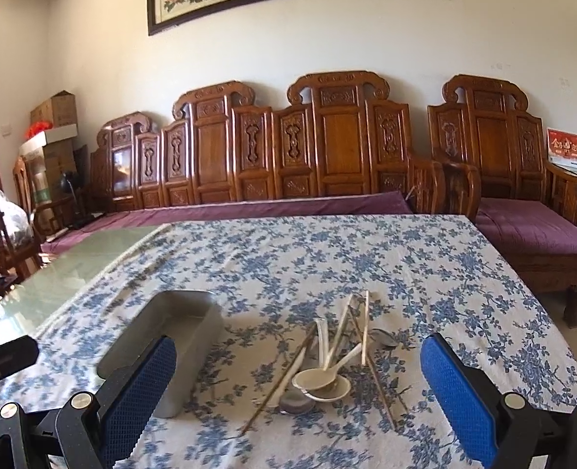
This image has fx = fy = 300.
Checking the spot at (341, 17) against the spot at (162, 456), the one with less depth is the spot at (162, 456).
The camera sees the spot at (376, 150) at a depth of 1.4 m.
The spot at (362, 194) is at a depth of 1.4 m.
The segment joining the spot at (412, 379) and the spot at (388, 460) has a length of 0.1 m.
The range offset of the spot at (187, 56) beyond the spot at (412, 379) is 1.2 m.
